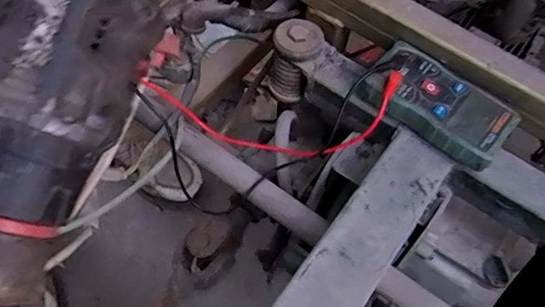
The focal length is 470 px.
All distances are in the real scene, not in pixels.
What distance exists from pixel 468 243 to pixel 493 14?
233mm

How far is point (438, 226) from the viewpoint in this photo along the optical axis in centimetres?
44.1

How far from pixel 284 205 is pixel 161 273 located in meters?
0.411

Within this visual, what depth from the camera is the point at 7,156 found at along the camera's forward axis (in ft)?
0.538

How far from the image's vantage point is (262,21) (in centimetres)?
42.5

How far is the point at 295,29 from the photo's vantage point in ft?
1.309

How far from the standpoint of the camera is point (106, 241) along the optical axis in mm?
750

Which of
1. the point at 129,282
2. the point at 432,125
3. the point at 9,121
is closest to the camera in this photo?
the point at 9,121

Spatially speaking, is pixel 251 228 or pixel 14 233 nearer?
pixel 14 233

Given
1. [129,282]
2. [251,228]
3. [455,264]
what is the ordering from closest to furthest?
[455,264]
[251,228]
[129,282]

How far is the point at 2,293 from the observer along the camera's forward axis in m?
0.168

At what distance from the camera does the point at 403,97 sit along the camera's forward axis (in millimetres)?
354

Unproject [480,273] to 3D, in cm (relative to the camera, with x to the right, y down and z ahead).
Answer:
(18.7, 10.7, 42.7)

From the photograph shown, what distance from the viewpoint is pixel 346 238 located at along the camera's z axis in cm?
32.8

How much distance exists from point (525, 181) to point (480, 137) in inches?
2.00

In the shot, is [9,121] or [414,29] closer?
[9,121]

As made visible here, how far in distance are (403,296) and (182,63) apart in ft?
0.859

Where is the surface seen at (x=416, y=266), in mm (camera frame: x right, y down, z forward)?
(138, 108, 455)

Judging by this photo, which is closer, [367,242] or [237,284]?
[367,242]

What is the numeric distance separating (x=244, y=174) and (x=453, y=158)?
0.560 feet

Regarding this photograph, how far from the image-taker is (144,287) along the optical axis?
0.724 m

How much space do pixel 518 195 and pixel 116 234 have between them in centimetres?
60.2

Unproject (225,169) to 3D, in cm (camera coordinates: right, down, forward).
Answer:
(-4.0, 1.4, 41.2)
